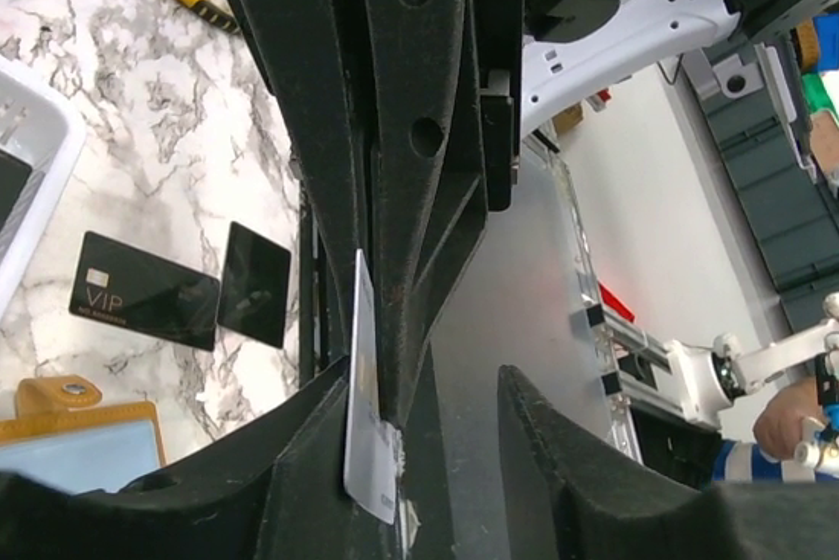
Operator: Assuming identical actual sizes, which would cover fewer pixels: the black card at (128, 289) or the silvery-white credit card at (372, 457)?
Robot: the black card
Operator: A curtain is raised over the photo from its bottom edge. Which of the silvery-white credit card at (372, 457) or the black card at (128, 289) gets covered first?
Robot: the silvery-white credit card
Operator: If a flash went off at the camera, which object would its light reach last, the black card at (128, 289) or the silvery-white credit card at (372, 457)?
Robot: the black card
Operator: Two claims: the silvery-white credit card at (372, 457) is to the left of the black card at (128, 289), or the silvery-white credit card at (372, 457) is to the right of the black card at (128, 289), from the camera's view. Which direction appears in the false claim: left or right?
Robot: left
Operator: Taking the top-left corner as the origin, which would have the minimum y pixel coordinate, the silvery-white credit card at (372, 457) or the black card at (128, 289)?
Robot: the black card
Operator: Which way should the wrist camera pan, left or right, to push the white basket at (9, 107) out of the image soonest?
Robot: right
